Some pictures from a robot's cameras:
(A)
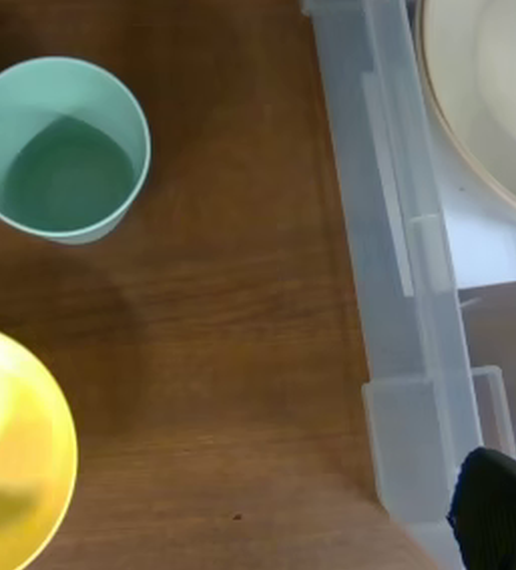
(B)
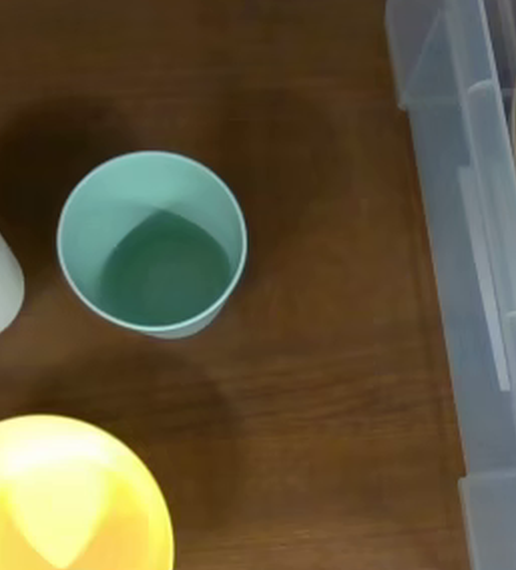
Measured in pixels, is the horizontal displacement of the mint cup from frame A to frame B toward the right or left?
Right
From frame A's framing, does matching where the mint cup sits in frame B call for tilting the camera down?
No
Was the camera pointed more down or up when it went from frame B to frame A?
Down
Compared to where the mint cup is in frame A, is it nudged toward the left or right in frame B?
Right
